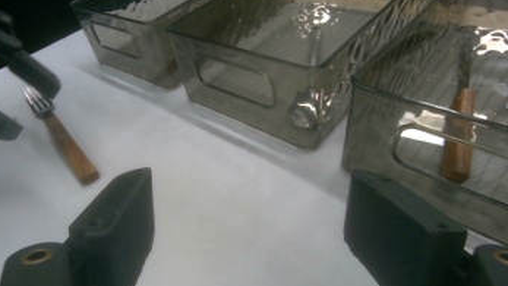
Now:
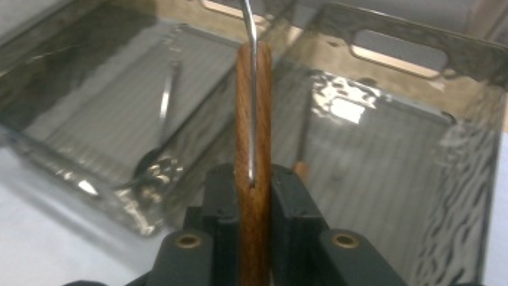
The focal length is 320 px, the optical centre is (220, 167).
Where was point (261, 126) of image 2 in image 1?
moved
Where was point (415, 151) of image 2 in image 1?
out of view
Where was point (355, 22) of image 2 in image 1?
out of view
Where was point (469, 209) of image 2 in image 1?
out of view
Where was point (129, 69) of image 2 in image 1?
[273, 36]
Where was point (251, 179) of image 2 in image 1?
moved
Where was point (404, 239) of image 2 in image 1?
out of view
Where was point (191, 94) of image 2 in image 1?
[333, 51]
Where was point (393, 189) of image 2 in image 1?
out of view
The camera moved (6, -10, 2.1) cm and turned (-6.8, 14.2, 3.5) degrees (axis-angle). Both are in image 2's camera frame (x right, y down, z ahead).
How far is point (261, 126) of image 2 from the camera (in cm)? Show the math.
In image 1: it moved, so can't triangulate
Estimated depth: about 9.3 cm
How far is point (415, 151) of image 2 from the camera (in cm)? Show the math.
In image 1: out of view, so can't triangulate
Estimated depth: about 28.8 cm
